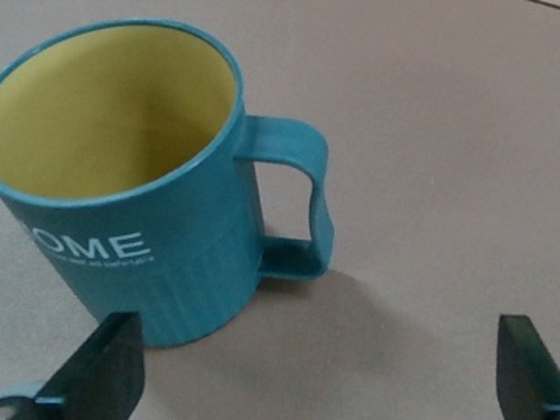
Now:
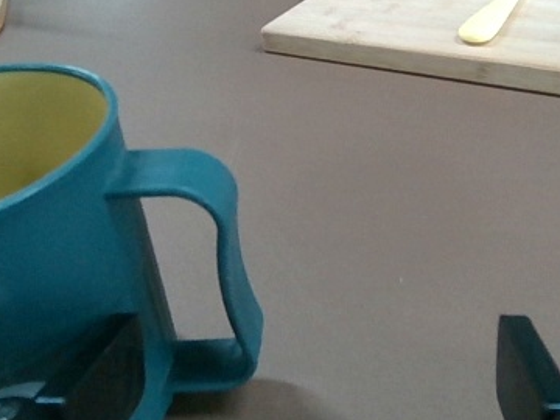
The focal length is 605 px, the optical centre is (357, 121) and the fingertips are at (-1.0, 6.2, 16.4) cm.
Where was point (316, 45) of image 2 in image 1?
out of view
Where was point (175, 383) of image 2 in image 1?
[263, 270]
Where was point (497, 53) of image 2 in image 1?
out of view
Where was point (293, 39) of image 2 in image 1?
out of view
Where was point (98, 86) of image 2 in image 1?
[222, 53]
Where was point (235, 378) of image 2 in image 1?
[310, 273]
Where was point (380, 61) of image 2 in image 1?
out of view
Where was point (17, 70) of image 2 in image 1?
[149, 24]
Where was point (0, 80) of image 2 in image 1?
[136, 32]
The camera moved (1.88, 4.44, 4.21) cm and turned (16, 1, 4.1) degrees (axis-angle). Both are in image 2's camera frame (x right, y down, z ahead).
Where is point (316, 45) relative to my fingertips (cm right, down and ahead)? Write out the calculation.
In image 1: out of view, so can't triangulate
Depth ≈ 39.5 cm
Right of the camera = (x - centre x) * depth / focal length = (316 - 357) * 39.5 / 605 = -2.7 cm
Down from the camera = (y - centre y) * depth / focal length = (45 - 121) * 39.5 / 605 = -5.0 cm
Offset = (right, down, depth) - fingertips = (-2.7, -5.0, 39.5) - (-1.0, 6.2, 16.4) = (-1.7, -11.2, 23.1) cm
Between the fingers? no
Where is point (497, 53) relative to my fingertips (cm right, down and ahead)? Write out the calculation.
In image 1: out of view, so can't triangulate
Depth ≈ 35.2 cm
Right of the camera = (x - centre x) * depth / focal length = (497 - 357) * 35.2 / 605 = 8.1 cm
Down from the camera = (y - centre y) * depth / focal length = (53 - 121) * 35.2 / 605 = -4.0 cm
Offset = (right, down, depth) - fingertips = (8.1, -4.0, 35.2) - (-1.0, 6.2, 16.4) = (9.1, -10.2, 18.8) cm
Between the fingers? no
